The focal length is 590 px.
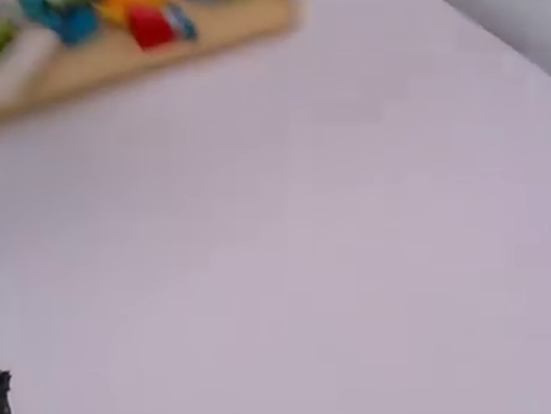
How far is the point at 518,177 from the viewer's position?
0.39 meters

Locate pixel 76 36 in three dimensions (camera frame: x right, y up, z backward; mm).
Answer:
(-176, 152, -517)

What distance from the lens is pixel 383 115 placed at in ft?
1.43

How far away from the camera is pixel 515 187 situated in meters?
0.38

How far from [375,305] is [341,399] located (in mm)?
58

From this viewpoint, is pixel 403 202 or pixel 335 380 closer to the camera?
pixel 335 380

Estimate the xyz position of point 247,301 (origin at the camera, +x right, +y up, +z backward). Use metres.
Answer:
(-0.016, -0.053, -0.334)

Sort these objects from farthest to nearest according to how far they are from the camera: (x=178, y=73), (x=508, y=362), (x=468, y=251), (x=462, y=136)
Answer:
(x=178, y=73), (x=462, y=136), (x=468, y=251), (x=508, y=362)

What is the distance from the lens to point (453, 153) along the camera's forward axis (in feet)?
1.33

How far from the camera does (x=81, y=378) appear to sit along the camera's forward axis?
30.9 cm

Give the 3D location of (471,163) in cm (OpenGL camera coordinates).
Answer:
(13.4, 3.0, -39.7)

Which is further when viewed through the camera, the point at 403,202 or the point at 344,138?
the point at 344,138

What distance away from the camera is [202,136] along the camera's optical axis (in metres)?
0.43

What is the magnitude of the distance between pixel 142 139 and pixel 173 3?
174 millimetres

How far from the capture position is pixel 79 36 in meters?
0.52

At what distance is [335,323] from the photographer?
321 millimetres

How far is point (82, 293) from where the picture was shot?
0.34 metres

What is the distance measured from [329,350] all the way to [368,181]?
12.7 cm

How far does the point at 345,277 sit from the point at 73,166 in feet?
0.69

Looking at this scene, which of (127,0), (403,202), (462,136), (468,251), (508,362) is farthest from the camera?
(127,0)

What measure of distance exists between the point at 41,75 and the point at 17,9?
82mm

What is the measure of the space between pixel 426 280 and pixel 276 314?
8.8 cm
